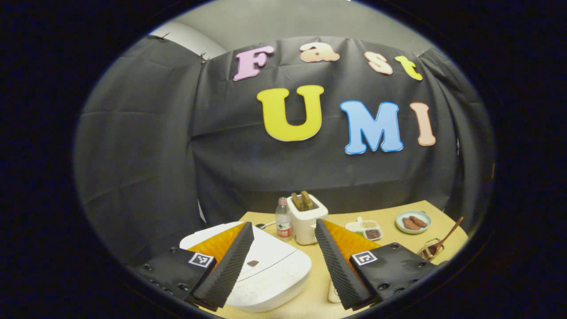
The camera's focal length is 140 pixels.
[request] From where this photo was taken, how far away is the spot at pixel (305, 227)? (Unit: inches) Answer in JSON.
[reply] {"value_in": 18.6}
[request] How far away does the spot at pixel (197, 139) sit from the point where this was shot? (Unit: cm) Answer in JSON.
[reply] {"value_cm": 82.8}
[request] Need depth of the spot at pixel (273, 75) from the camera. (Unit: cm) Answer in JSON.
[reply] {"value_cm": 70.1}
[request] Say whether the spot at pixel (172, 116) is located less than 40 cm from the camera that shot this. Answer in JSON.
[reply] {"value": false}
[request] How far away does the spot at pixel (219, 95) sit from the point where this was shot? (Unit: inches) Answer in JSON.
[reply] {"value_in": 31.1}
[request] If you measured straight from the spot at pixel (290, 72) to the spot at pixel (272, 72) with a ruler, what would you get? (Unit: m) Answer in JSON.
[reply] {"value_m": 0.113}
